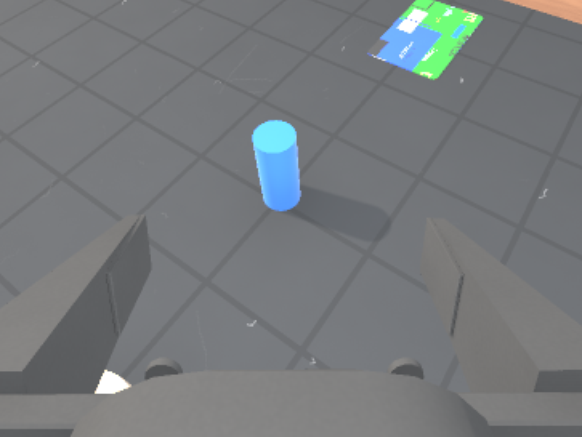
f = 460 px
Operator: camera to the card at (425,37) distance pls
Roughly is fine. Answer in a sentence.
Robot: From the look of it, the card at (425,37) is 324 millimetres from the camera.
Operator: What is the depth value of the surface at (177,250)? Roughly is fine. Answer in a sentence.
Robot: The distance between the camera and the surface at (177,250) comes out to 246 millimetres.
Operator: Need depth of the cylinder at (278,164) from the camera. Roughly is fine. Answer in a sentence.
Robot: Measured from the camera, the cylinder at (278,164) is 219 millimetres away.
